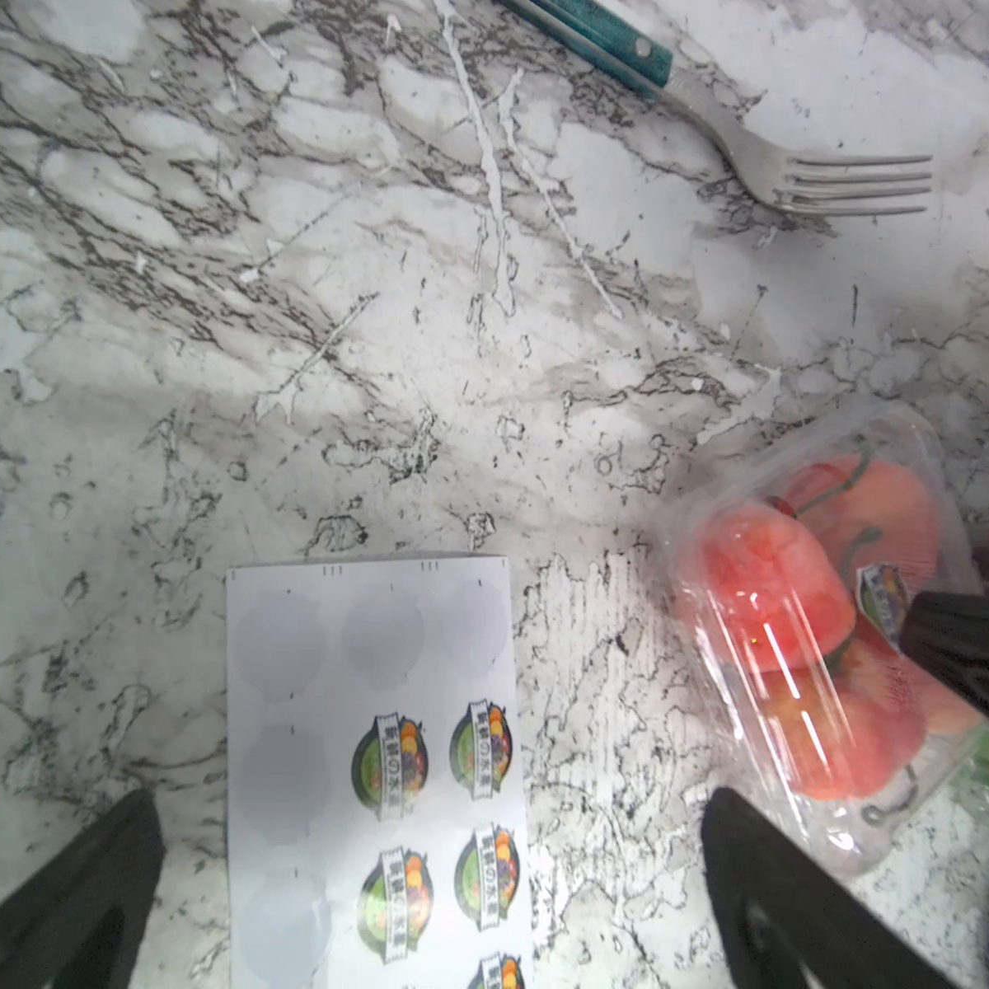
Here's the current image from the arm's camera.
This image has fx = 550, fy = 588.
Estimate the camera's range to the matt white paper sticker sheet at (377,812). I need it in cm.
13.2 centimeters.

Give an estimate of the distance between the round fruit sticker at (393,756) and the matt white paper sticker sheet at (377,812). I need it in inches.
0.5 inches.

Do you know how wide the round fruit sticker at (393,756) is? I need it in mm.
19 millimeters.

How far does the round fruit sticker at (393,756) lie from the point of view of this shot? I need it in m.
0.135 meters.

